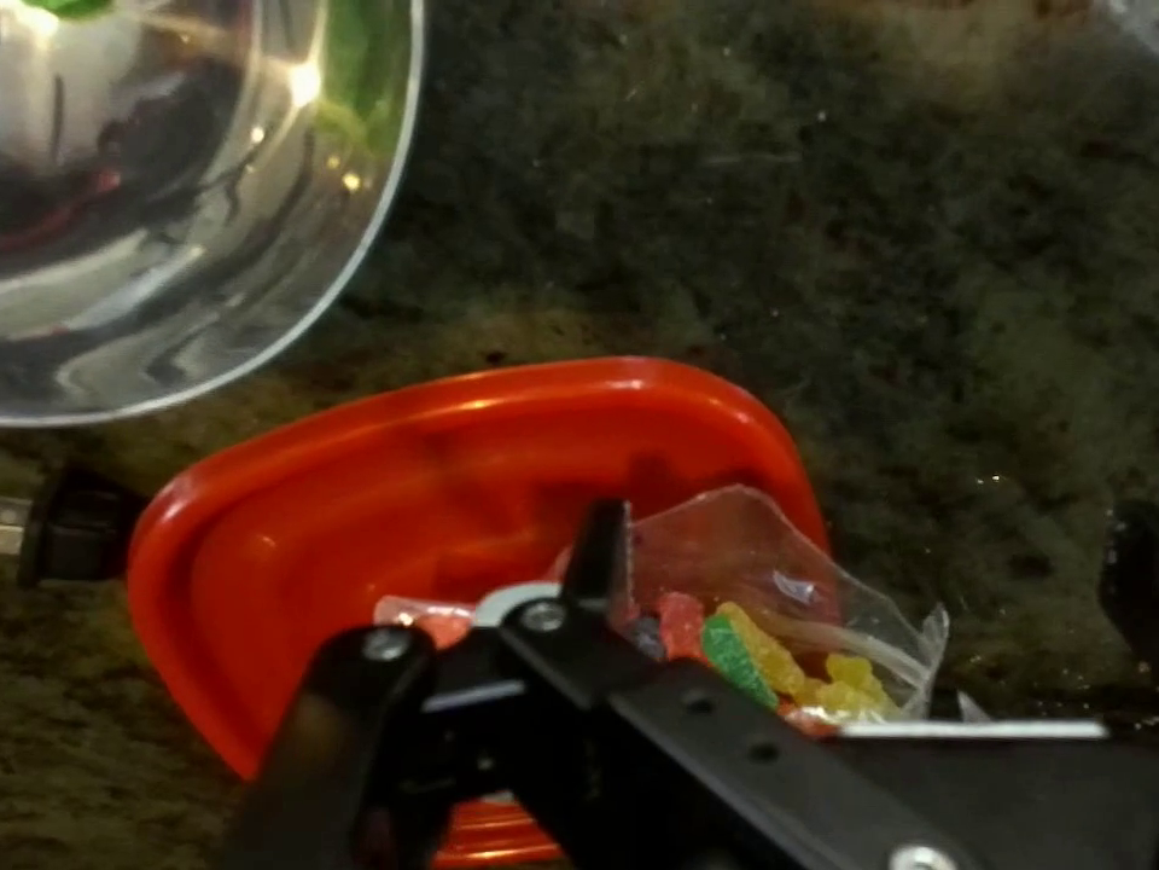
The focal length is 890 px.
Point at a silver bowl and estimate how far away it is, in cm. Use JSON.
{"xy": [204, 285], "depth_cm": 12.1}
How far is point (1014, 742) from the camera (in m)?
0.10
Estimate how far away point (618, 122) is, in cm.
16.2
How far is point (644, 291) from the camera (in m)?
0.18
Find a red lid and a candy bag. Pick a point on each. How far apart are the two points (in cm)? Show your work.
Red lid: pixel (325, 518), depth ≈ 19.3 cm
Candy bag: pixel (759, 580), depth ≈ 20.0 cm
Difference across the image ≈ 9.7 cm
Depth difference = 20.0 - 19.3 = 0.7 cm
Distance = √(difference across the image² + depth difference²) = √(9.7² + 0.7²) = 9.7 cm
